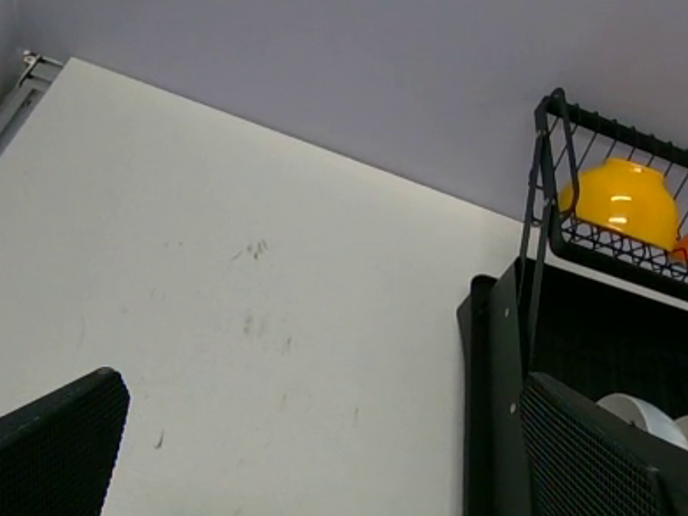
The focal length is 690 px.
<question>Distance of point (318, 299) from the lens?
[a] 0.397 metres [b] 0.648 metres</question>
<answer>[b]</answer>
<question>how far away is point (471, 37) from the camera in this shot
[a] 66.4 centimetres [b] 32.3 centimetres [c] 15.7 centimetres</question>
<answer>[a]</answer>
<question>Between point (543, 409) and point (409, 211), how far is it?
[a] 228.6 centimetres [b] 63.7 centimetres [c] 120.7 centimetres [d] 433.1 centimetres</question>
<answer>[b]</answer>
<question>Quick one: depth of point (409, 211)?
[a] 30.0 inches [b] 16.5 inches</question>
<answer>[a]</answer>
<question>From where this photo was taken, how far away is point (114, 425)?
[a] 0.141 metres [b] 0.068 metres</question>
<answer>[a]</answer>
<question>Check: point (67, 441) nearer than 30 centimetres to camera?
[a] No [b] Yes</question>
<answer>[b]</answer>
